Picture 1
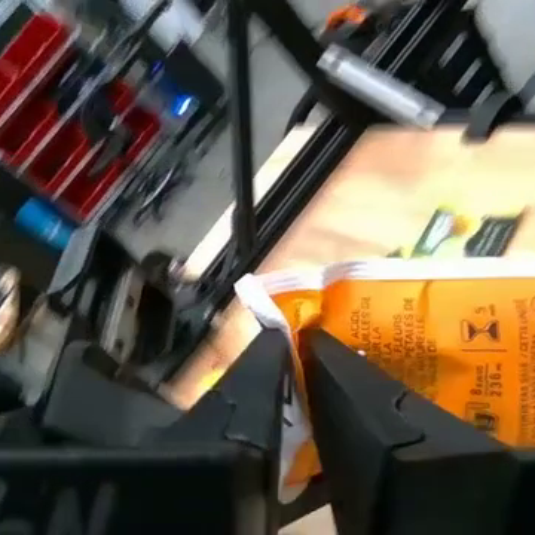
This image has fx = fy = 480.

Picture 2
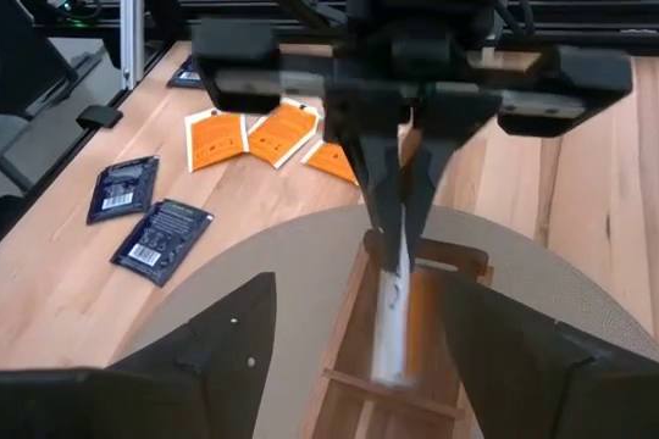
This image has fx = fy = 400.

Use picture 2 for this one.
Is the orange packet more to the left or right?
left

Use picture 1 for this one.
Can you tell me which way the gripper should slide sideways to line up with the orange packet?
right

